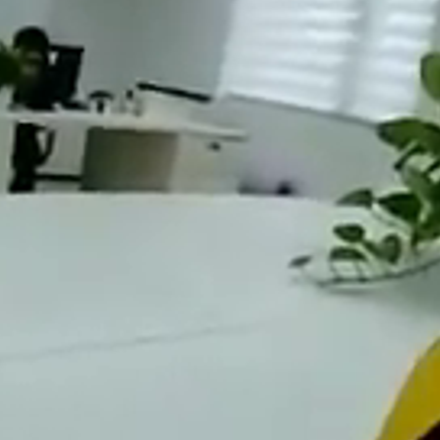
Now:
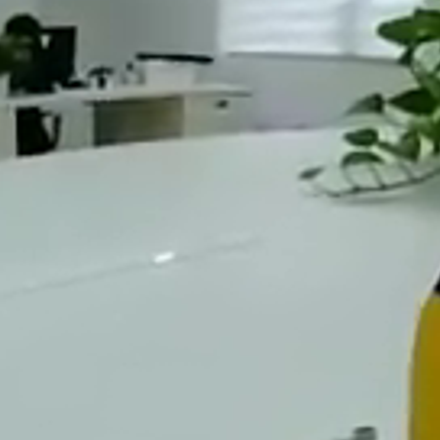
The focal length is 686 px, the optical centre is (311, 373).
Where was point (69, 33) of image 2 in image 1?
[76, 54]
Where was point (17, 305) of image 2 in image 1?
[53, 364]
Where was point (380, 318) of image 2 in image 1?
[351, 415]
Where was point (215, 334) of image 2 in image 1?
[220, 415]
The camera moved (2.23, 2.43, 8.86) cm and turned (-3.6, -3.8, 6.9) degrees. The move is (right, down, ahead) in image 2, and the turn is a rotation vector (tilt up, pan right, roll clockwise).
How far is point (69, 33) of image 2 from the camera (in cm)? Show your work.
Same point in image 1: (76, 54)
Lens distortion: too large to triangulate
Depth by eye ≈ 328.4 cm
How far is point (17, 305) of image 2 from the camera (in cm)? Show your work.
Same point in image 1: (53, 364)
Lens distortion: too large to triangulate
Depth by eye ≈ 37.8 cm
